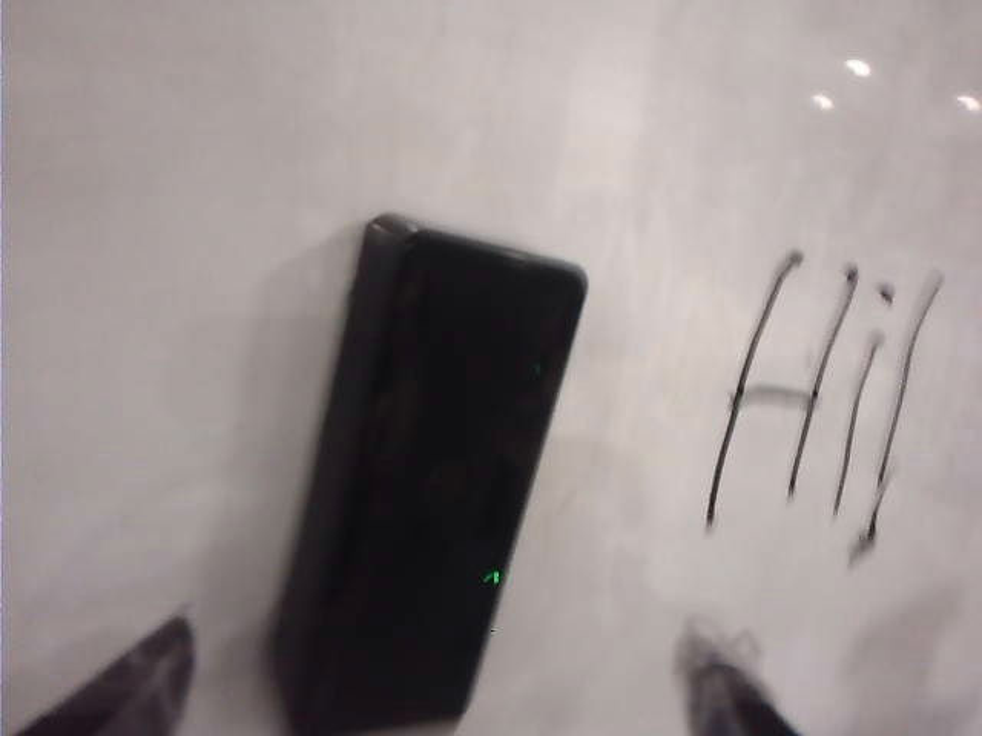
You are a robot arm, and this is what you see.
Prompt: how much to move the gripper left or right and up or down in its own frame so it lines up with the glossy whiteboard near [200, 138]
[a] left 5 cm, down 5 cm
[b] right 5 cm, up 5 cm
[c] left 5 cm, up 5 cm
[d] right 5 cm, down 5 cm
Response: [c]

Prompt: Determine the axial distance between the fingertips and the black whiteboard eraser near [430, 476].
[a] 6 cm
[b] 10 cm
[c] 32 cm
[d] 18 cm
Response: [a]

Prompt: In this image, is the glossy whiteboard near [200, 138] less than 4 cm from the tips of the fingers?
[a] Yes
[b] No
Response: [b]

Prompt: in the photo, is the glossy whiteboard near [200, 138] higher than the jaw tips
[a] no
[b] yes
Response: [b]

